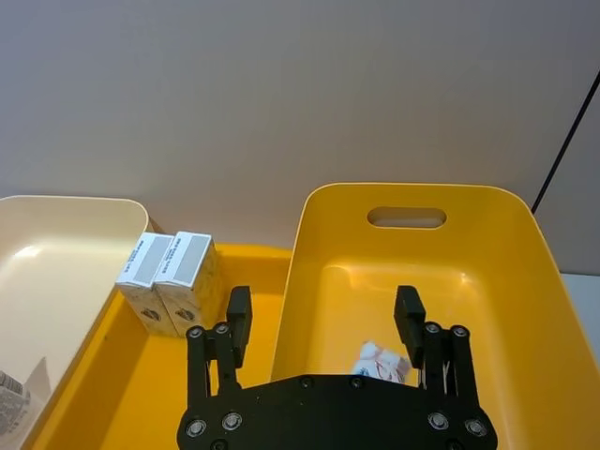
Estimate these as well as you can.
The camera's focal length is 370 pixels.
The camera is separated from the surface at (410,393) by 11.7 cm.
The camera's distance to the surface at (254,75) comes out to 30.3 cm.
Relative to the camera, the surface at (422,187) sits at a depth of 35.6 cm.
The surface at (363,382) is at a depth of 12.0 cm.
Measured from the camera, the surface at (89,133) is 37.7 cm away.
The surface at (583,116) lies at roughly 28.3 cm from the camera.
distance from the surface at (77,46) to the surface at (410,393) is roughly 36.0 cm
